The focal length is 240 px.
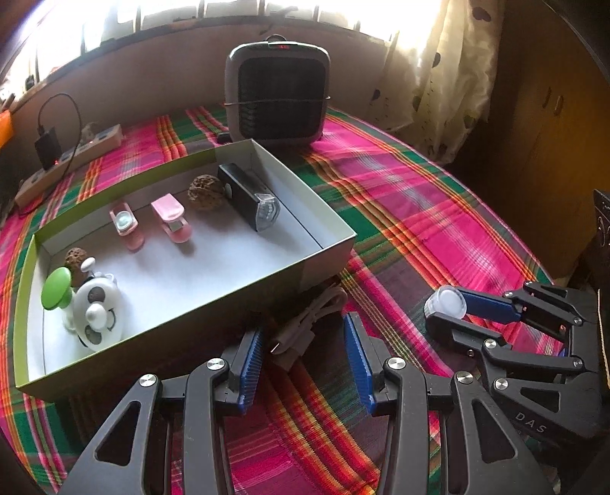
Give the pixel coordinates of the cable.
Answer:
(305,328)

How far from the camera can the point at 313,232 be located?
0.559 ft

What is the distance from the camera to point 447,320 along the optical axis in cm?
12.0

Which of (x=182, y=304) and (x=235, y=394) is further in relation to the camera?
(x=182, y=304)

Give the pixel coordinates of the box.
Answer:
(324, 253)

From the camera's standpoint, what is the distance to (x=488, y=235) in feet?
0.705

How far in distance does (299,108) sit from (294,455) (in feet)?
0.972

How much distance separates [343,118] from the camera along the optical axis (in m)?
0.391

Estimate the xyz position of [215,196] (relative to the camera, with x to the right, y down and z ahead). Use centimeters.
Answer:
(-6.8, -4.8, 16.6)

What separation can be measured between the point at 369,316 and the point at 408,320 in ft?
0.093

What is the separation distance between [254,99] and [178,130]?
0.611 ft

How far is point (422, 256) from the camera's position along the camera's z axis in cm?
18.0

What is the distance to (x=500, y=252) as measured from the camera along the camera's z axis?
201 millimetres

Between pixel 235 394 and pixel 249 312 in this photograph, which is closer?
pixel 235 394

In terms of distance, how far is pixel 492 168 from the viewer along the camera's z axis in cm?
58.2

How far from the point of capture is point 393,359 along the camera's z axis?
7.8 cm

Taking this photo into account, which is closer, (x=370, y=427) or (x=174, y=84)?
(x=370, y=427)

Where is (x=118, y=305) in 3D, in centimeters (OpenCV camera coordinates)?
(-10.8, 2.7, 10.2)

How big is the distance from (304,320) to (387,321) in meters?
0.055
